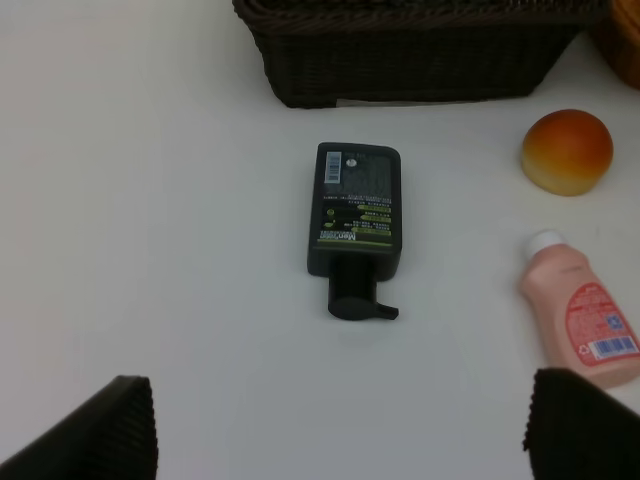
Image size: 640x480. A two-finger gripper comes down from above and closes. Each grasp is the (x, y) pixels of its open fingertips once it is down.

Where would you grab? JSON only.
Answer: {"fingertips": [[507, 137], [617, 147]]}

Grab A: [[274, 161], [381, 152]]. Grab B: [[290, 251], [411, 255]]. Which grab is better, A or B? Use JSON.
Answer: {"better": "B", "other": "slips"}

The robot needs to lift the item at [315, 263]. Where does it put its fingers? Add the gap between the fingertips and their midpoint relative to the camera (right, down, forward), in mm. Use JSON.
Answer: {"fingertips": [[294, 230], [409, 239]], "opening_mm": 84, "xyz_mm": [20, -7, 441]}

